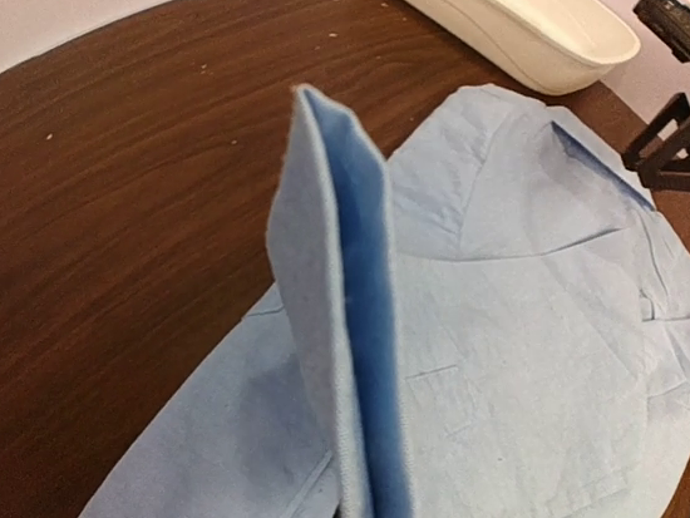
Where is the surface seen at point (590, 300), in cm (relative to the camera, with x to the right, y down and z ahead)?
(17.8, 2.8, 27.0)

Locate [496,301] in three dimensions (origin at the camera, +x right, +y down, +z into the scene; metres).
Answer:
(0.094, 0.026, 0.249)

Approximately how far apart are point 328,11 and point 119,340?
1.276 feet

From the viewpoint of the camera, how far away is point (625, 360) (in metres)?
0.252

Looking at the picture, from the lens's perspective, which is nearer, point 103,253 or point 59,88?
point 103,253

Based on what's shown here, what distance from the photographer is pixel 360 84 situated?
0.353 meters

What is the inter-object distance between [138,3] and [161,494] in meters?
0.472

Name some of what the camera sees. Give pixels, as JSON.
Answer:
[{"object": "narrow blue ridge", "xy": [341, 345]}]

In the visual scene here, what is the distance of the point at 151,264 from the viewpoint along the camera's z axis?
237 mm

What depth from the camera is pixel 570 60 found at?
34.4cm

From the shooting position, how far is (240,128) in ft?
0.989

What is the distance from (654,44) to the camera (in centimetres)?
43.8

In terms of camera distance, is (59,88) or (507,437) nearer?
(507,437)

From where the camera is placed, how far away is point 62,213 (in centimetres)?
24.1

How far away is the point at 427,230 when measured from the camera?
268 millimetres

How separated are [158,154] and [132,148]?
0.075 ft

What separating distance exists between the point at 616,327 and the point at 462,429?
6.08 inches
